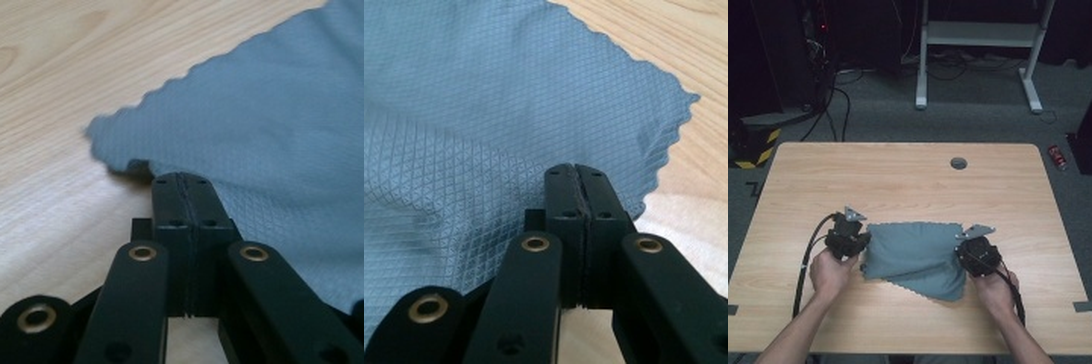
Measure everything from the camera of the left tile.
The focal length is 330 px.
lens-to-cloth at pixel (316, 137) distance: 14.9 centimeters.
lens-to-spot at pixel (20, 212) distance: 12.7 centimeters.
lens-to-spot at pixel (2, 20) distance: 16.2 centimeters.
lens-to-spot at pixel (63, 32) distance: 16.4 centimeters.
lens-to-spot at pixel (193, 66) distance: 16.6 centimeters.
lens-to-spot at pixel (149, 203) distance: 13.5 centimeters.
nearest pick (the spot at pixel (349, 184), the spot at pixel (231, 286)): The spot at pixel (231, 286).
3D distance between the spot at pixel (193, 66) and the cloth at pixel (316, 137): 6.7 centimeters.
